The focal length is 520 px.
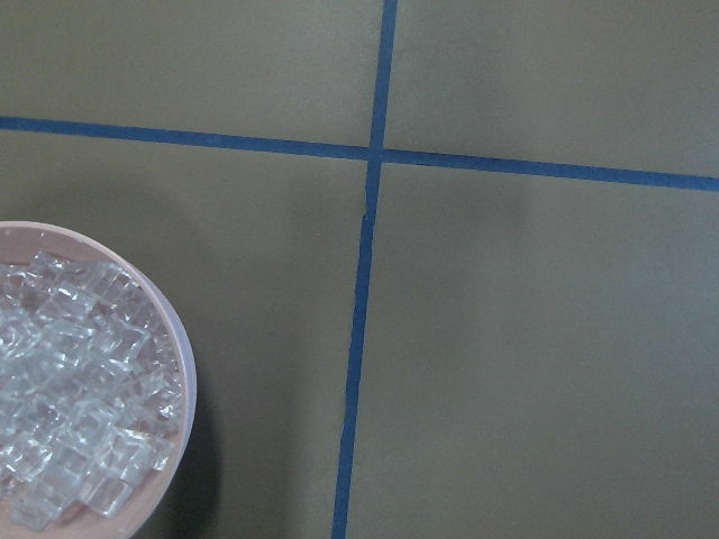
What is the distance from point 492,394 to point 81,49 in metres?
0.41

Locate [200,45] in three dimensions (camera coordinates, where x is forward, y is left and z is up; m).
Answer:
(0.395, 0.122, 0.170)

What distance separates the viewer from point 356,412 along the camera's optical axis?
0.38 meters

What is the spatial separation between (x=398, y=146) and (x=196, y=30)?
0.585 feet

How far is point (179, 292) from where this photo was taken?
0.39 metres

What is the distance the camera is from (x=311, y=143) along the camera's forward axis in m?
0.39

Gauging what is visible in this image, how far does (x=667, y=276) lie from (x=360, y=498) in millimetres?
277

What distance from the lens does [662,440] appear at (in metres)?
0.38

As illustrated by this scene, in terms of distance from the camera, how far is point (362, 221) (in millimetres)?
386

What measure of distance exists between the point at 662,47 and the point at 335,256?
29.2 cm

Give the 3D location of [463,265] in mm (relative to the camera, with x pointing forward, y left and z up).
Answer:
(384, -76, 2)

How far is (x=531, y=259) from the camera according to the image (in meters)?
0.38

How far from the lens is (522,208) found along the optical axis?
0.39 m

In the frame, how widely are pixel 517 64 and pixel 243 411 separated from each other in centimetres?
32.9

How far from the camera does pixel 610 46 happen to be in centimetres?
39.0

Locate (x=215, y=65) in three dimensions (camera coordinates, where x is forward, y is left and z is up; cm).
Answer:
(39.4, 11.1, 15.4)

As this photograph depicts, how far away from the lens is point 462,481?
376 millimetres

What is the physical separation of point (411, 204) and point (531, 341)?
5.26 inches
